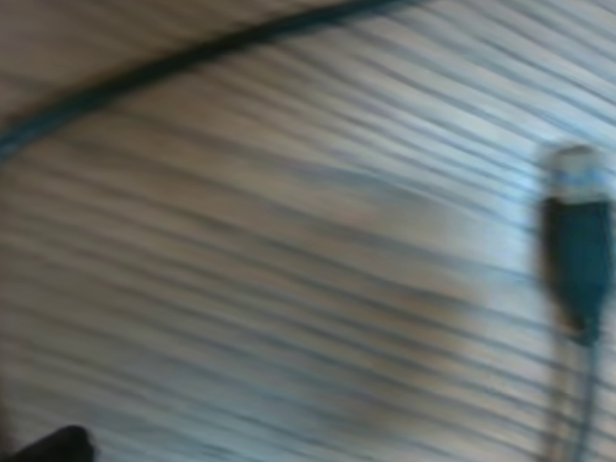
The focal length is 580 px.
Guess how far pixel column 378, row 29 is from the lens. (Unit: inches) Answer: About 5.4 inches
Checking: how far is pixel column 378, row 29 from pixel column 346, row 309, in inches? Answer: About 2.7 inches
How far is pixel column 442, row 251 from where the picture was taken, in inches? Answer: About 5.7 inches
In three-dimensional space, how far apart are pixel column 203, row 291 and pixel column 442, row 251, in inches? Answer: About 2.4 inches
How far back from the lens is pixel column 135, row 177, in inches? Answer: About 5.7 inches
